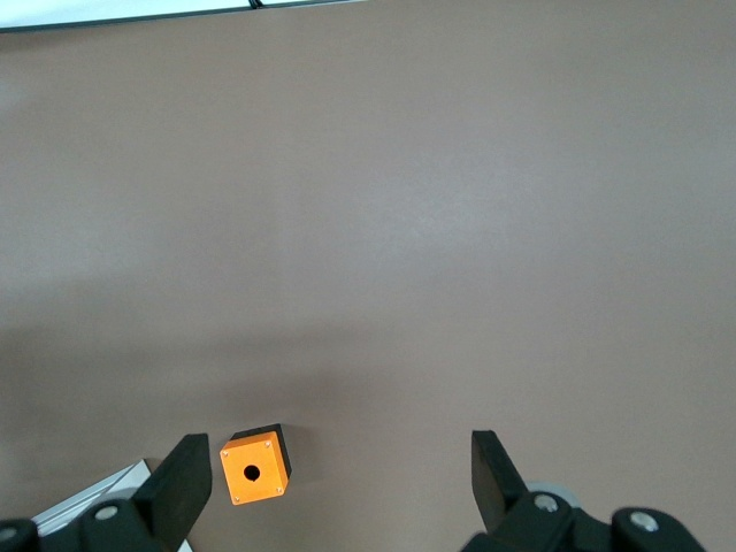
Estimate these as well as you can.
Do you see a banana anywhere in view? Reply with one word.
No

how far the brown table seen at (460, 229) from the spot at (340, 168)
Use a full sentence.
In the real scene, the brown table seen at (460, 229) and the spot at (340, 168) are separated by 7.5 inches, point to point.

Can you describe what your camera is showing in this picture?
An orange and black block with a dark round hole sits on a plain beige-grey surface, with black gripper fingers visible at the bottom of the view.

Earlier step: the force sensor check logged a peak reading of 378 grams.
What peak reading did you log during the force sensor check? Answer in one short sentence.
The peak reading I logged was 378 grams.

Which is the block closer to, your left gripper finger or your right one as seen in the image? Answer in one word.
Left

